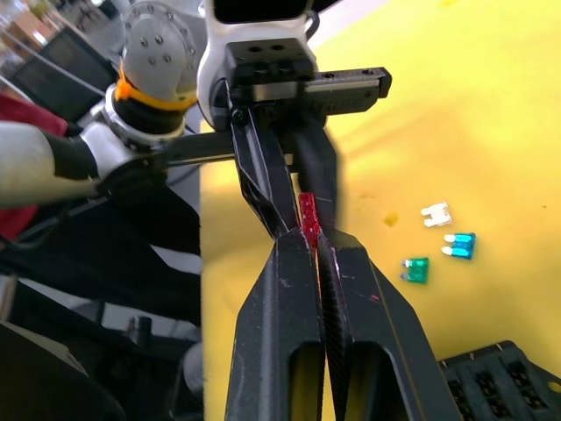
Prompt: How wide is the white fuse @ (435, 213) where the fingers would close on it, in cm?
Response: 1.7 cm.

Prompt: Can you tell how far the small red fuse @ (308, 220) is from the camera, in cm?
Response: 9.6 cm.

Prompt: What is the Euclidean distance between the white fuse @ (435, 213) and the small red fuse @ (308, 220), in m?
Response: 0.189 m.

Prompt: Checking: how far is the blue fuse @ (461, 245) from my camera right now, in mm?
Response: 226 mm.

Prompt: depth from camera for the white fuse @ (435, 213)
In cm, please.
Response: 25.2 cm.

